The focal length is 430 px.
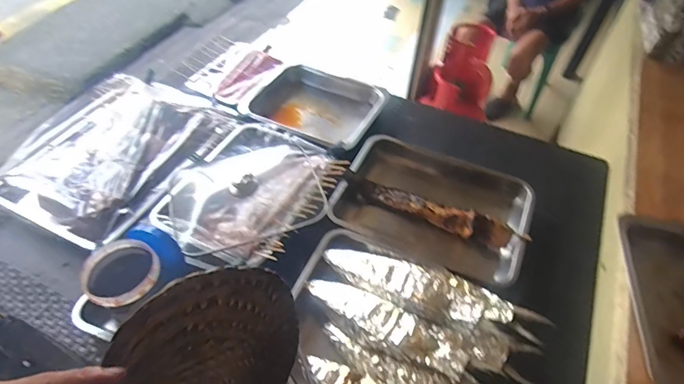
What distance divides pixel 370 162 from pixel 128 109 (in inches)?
25.41

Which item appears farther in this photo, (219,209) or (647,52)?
(647,52)

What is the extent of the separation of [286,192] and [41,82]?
201.2 cm

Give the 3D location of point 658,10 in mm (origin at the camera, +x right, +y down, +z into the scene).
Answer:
(922, -528, 1246)

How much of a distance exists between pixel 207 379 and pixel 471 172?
2.766 ft

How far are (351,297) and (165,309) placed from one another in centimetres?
43.6

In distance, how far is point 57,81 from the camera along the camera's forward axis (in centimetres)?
230.4

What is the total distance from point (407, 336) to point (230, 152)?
1.967 ft

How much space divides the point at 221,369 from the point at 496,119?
7.613 ft

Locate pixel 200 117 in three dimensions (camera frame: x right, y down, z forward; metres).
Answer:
(-0.357, -0.188, 1.076)

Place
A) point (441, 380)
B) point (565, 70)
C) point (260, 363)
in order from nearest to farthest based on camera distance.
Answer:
point (260, 363) < point (441, 380) < point (565, 70)

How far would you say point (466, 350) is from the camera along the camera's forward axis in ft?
2.21

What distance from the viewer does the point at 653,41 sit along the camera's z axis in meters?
1.25

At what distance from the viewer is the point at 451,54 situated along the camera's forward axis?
1.90 metres

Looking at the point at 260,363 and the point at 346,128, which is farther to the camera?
the point at 346,128

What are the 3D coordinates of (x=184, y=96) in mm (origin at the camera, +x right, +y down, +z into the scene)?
(-434, -262, 1176)

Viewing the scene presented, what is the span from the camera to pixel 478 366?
63.8 centimetres

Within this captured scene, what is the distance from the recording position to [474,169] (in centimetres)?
106.1

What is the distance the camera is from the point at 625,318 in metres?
0.70

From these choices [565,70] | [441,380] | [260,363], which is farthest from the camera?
[565,70]

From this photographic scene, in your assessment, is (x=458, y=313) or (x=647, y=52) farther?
(x=647, y=52)

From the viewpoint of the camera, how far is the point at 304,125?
1.20 meters

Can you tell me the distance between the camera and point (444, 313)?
690 mm
